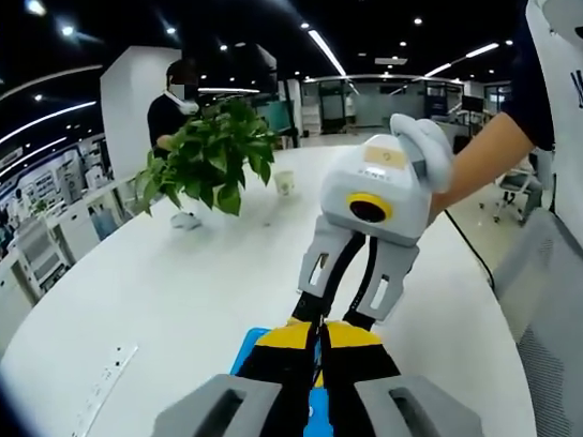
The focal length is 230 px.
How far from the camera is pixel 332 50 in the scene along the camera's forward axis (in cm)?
392.9

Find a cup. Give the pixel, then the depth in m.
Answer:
[282,182], 0.732 m

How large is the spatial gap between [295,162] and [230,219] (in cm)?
68.4

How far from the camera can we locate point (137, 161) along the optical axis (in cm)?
260.7

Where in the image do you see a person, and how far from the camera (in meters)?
[174,106], 1.133 meters

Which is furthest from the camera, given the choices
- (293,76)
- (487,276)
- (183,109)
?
(293,76)

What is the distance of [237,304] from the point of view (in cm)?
35.5

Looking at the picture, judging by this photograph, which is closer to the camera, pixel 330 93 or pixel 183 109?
pixel 183 109

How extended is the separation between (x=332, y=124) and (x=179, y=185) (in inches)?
223.55

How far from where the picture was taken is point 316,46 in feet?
12.110

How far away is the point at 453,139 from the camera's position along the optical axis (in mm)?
3657

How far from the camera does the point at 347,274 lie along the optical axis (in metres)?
0.382

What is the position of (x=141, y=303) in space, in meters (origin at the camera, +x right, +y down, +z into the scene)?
(-0.315, 0.172, 0.369)

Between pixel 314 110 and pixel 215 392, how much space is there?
20.253 feet

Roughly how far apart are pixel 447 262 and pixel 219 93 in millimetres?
5581

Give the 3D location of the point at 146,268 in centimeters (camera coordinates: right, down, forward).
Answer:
(-37.7, 12.4, 48.5)

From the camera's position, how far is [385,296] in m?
0.145

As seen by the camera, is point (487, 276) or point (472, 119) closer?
point (487, 276)

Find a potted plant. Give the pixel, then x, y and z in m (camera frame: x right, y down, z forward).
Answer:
(210, 156), at (-0.171, -0.128, 0.440)

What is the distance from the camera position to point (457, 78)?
3988 millimetres
